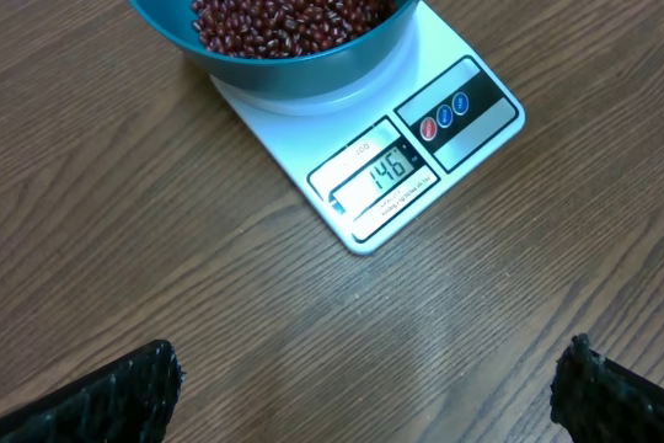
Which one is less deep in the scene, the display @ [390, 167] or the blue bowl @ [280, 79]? the blue bowl
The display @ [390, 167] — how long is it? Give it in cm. approx. 5.1 cm
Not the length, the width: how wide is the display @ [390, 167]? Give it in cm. approx. 2.2 cm
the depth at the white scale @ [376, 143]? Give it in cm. approx. 25.8 cm
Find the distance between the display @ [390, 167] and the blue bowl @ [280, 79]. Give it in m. approx. 0.090 m
